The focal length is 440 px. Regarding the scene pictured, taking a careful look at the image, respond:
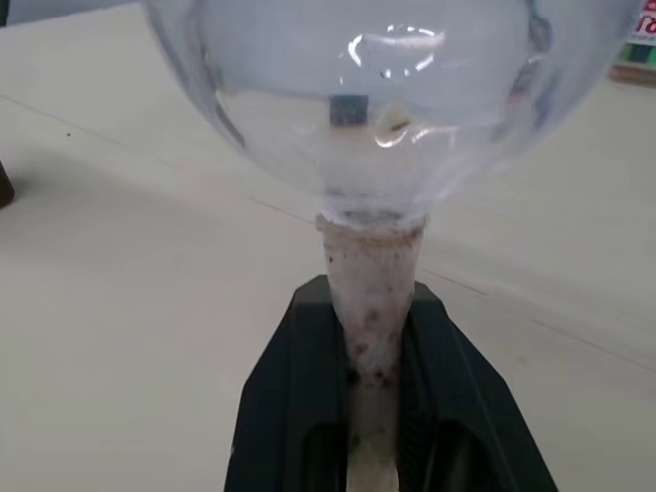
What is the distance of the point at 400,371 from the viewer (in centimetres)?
7.1

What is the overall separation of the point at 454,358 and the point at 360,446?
0.021m

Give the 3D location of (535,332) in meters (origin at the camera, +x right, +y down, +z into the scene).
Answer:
(0.081, 0.034, 0.175)

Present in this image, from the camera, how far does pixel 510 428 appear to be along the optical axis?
0.061m

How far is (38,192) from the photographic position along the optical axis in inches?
9.58

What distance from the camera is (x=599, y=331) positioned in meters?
0.177

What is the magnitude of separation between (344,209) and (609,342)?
0.505 ft

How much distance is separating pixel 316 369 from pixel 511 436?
0.028 metres

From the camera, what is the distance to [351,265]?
68mm

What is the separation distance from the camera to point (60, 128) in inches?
11.72

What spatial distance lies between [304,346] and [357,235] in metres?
0.018

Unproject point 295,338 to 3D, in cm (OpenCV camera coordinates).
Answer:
(-0.5, 1.4, 6.7)

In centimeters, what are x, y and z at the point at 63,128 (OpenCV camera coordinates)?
(-18.2, -8.1, 29.8)

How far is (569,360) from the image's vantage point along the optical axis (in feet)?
0.543

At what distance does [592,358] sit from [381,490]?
5.04 inches

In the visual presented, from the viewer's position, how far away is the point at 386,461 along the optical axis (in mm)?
73

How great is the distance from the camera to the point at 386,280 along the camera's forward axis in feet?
0.226
